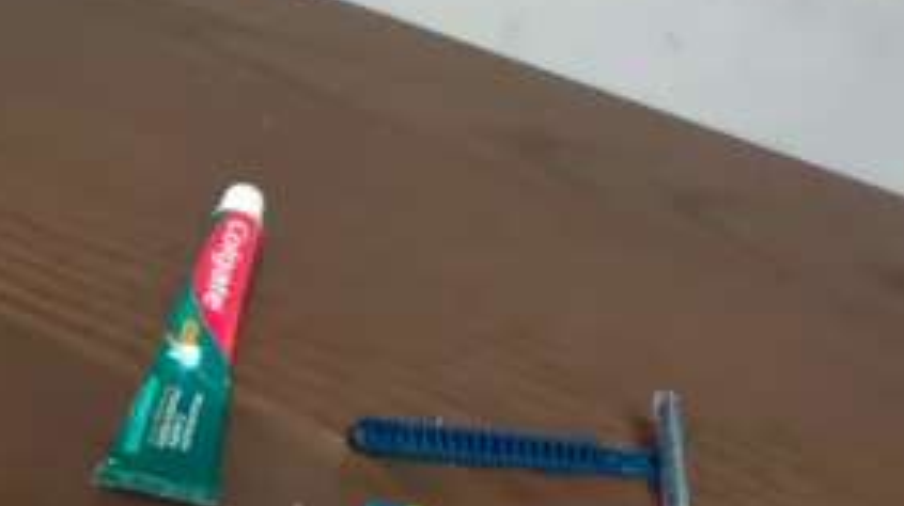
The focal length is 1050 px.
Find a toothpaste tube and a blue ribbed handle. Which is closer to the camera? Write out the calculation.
Toothpaste tube: at (158, 462), depth ≈ 29.6 cm
Blue ribbed handle: at (395, 440), depth ≈ 33.2 cm
Compare the depths: 29.6 < 33.2
Closer to the camera: toothpaste tube
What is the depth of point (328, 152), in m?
0.483
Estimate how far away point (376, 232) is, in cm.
43.9
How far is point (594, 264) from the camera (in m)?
0.461
